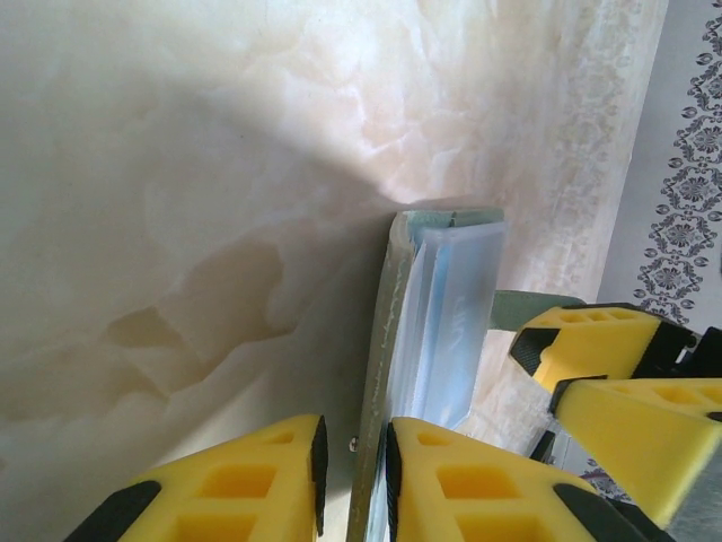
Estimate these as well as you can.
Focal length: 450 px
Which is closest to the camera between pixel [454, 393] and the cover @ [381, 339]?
Going with the cover @ [381, 339].
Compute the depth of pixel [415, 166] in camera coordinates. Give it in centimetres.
About 14.0 cm.
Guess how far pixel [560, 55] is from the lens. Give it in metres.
I'd estimate 0.229 m.
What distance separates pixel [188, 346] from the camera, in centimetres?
Maybe 8.8 cm.
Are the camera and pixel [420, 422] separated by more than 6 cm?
Yes.
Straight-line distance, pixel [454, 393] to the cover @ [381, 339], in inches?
roughly 3.7 in
